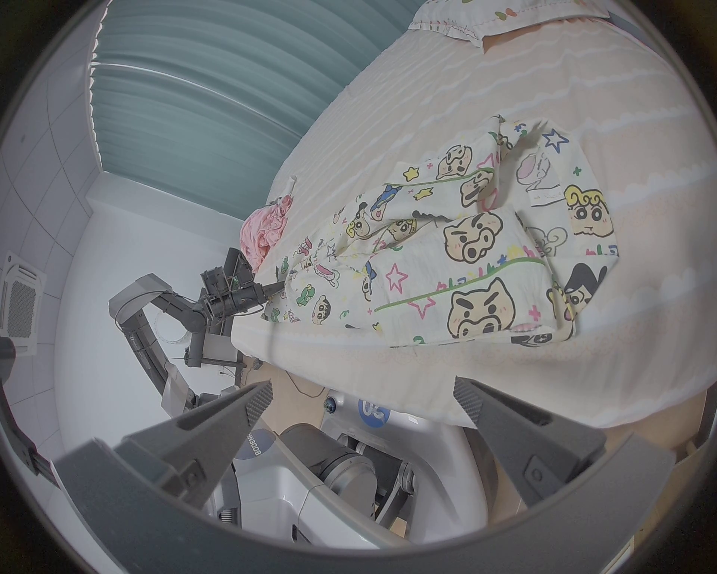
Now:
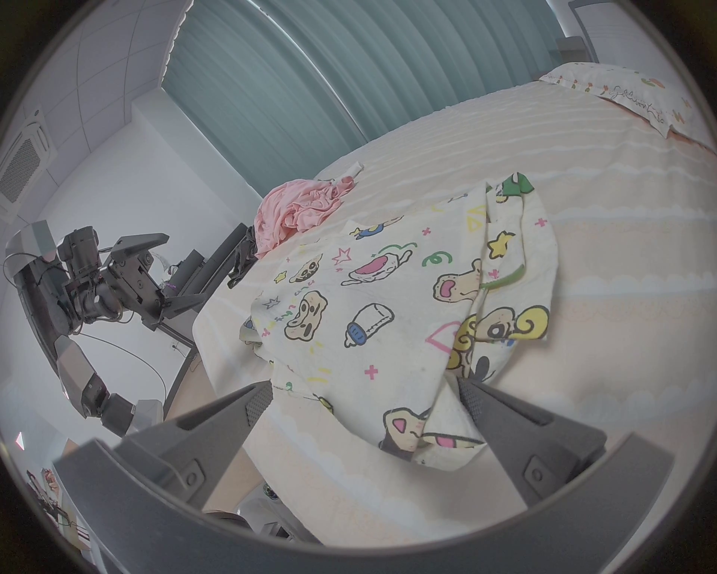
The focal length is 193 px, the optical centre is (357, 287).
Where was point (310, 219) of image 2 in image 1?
[273, 237]
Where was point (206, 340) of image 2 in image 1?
[244, 337]
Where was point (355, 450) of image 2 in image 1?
[299, 326]
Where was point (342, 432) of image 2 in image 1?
[296, 323]
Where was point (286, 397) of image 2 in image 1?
[282, 326]
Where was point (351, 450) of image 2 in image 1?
[298, 326]
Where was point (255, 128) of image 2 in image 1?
[204, 166]
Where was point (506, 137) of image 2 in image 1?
[355, 137]
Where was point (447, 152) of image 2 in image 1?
[329, 163]
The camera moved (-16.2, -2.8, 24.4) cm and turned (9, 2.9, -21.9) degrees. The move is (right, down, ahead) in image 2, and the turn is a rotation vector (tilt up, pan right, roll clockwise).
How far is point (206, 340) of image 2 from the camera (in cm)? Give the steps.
Same point in image 1: (244, 337)
Lens distortion: too large to triangulate
Estimated depth ≈ 45.6 cm
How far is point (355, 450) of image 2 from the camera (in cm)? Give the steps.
Same point in image 1: (299, 326)
Lens distortion: too large to triangulate
Estimated depth ≈ 10.4 cm
